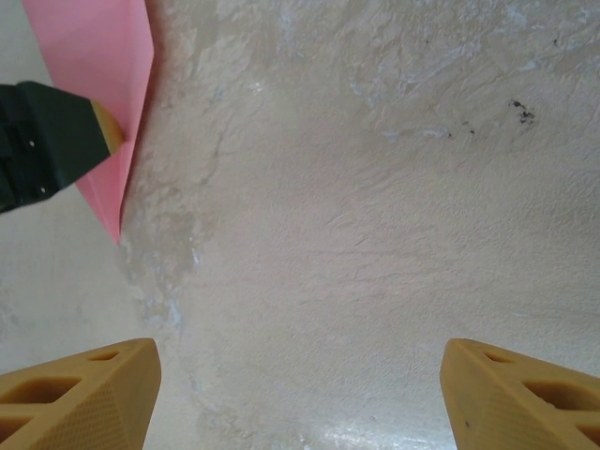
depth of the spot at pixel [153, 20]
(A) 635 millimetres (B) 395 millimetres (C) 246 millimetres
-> (C)
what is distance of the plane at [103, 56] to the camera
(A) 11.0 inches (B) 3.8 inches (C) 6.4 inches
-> (A)
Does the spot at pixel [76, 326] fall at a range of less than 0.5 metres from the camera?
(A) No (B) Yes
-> (B)
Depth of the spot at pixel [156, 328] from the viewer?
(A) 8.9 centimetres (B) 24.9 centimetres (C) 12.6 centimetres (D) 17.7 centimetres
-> (B)
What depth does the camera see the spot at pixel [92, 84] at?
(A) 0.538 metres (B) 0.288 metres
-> (B)
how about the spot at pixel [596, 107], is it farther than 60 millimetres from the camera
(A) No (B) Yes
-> (B)
